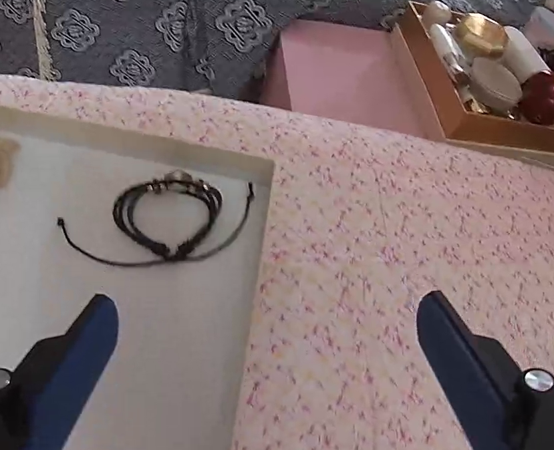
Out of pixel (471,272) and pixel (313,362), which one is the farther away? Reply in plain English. Pixel (471,272) lies farther out.
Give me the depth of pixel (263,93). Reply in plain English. 614 mm, roughly.
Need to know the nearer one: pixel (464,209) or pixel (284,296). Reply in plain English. Pixel (284,296) is nearer.
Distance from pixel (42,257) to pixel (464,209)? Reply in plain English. I'd say 334 mm.
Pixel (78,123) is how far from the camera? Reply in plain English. The camera is 270 mm from pixel (78,123).
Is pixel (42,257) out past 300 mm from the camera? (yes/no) no
